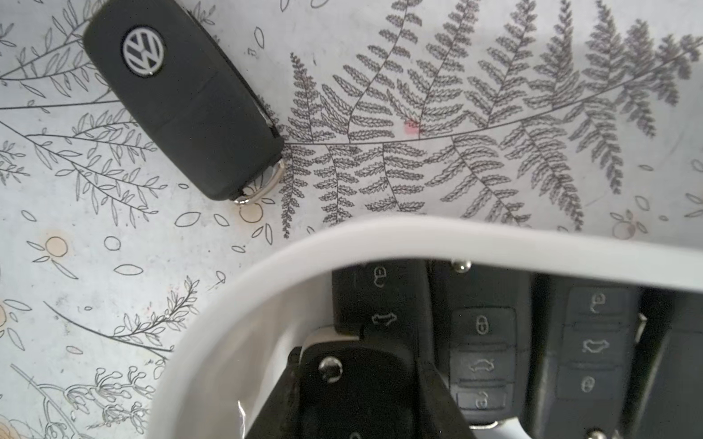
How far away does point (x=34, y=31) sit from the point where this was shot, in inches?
4.1

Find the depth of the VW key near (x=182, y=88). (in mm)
91

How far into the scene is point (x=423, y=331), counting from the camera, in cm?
10.1

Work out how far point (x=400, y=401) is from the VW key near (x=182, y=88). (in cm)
10.4

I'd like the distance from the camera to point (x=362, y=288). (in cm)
9.8

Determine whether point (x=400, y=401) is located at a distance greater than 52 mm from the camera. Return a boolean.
True

